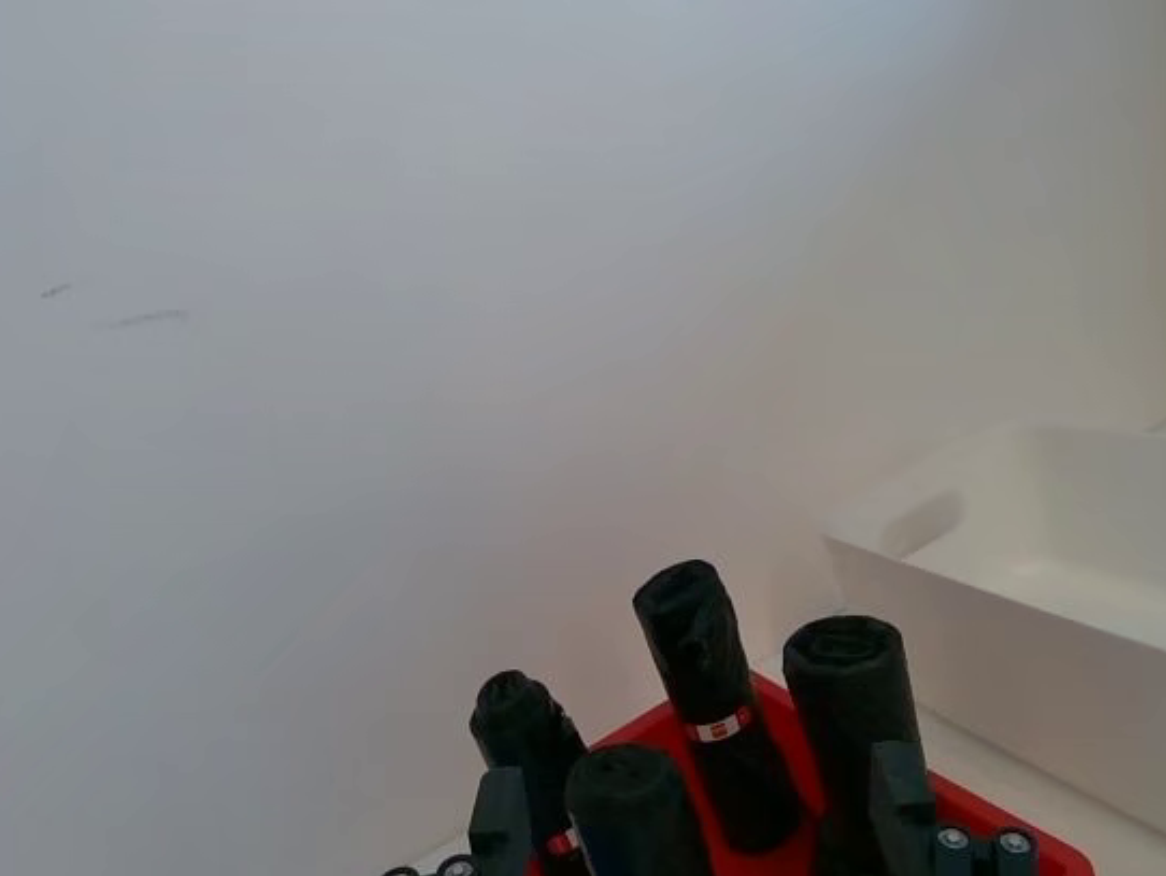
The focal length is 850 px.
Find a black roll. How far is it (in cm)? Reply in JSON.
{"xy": [687, 614], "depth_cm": 39.2}
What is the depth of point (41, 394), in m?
0.399
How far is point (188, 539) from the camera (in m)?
0.437
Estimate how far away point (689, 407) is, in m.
0.570
